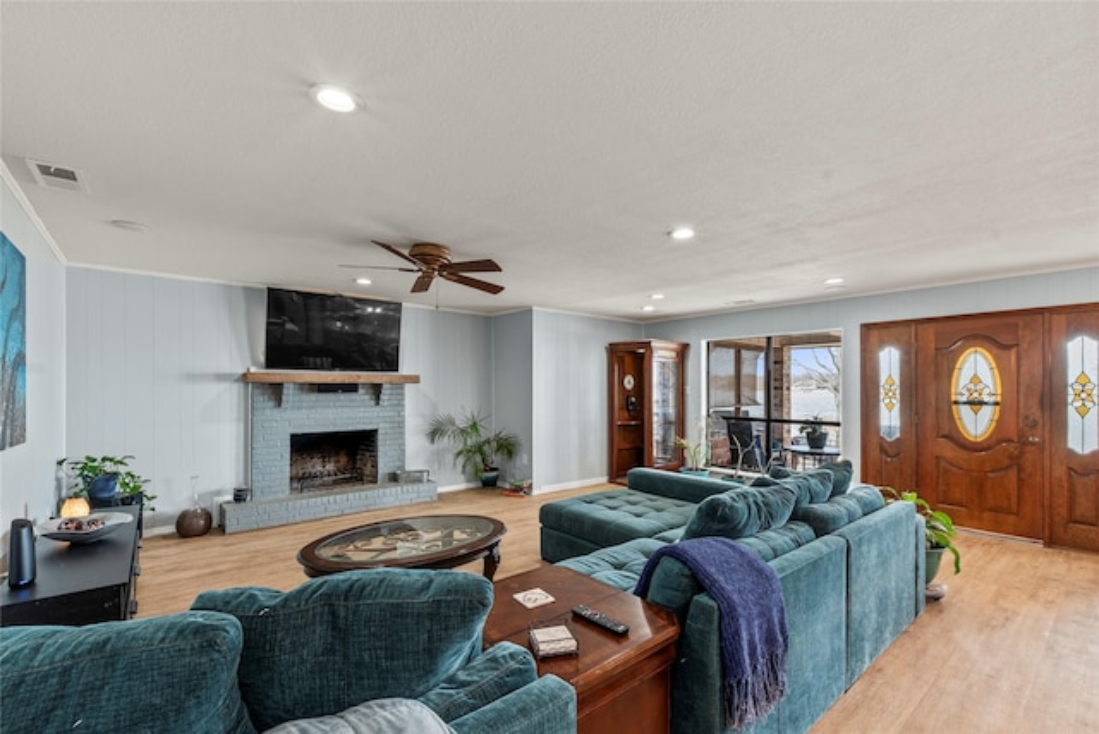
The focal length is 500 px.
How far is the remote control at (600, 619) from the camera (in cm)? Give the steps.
Edge pixels: (572, 608), (629, 633)
Actual size across the line of sight ≈ 19.0 cm
Size in pixels = √((629 − 572)² + (633 − 608)²) = 62 px
Distance = focal length × actual size ÷ size in pixels = 500 × 19.0 ÷ 62 = 153.2 cm
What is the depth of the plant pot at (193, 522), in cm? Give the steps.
Edge pixels: (175, 522), (212, 522)
Actual size across the line of sight ≈ 33.6 cm
Size in pixels = 212 − 175 = 37 px
Distance = focal length × actual size ÷ size in pixels = 500 × 33.6 ÷ 37 = 454.1 cm
